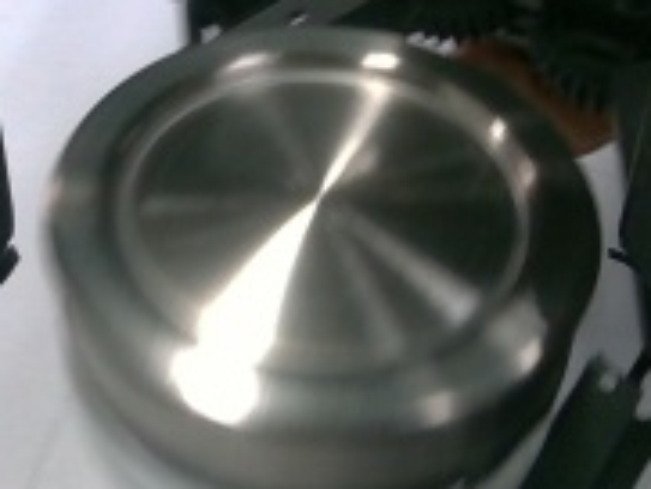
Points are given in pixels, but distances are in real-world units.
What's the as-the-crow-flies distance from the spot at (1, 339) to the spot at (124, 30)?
Just about 15.2 cm.
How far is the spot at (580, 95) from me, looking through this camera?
Its depth is about 14.0 cm.
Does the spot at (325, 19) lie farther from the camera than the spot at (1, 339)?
no
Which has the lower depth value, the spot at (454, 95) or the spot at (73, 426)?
the spot at (454, 95)
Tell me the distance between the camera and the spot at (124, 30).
The spot at (124, 30) sits about 33.8 cm away.
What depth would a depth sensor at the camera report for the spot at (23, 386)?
About 25.0 cm from the camera.
